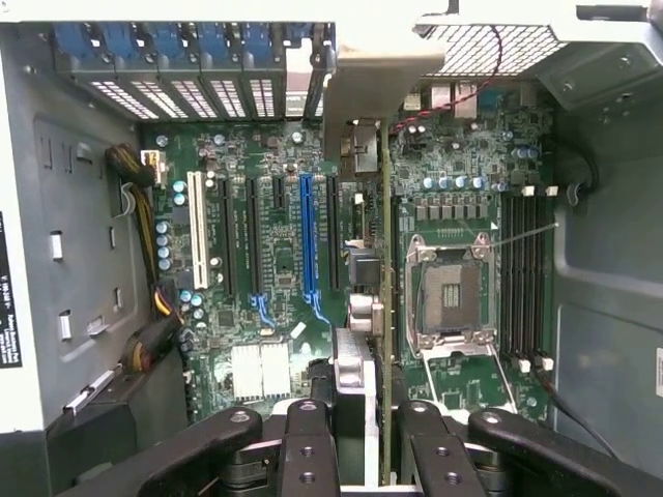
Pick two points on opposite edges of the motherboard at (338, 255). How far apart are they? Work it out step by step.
True size ≈ 31.6 cm
Edge pixels: (158, 257), (550, 253)
Apparent size = √((550 − 158)² + (257 − 253)²) = 392 px
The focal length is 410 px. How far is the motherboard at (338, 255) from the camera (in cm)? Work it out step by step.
Distance = focal length × true size ÷ apparent size = 410 × 31.6 ÷ 392 = 33.1 cm
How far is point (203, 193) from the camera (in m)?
0.30
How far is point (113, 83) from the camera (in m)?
0.21
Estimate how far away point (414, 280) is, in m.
0.33
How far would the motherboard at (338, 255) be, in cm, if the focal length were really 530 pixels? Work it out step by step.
Distance = focal length × true size ÷ apparent size = 530 × 31.6 ÷ 392 = 42.7 cm
